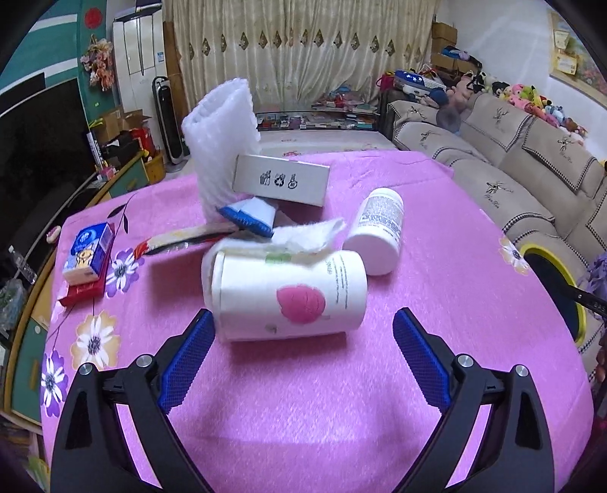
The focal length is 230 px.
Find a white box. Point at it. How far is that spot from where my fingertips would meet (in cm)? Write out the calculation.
Where the fingertips would meet: pixel (300, 310), depth ≈ 13.1 cm
White box: pixel (266, 177), depth ≈ 16.5 cm
Forward = object depth − fingertip depth = 16.5 − 13.1 = 3.4 cm
Right of the fingertips ≈ -2.5 cm
Down from the fingertips ≈ -8.8 cm
Total distance = √(forward² + right² + down²) = √(3.4² + (-2.5)² + (-8.8)²) = 9.8 cm
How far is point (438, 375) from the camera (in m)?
0.062
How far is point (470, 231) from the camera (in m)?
0.233
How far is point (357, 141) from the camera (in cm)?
181.5
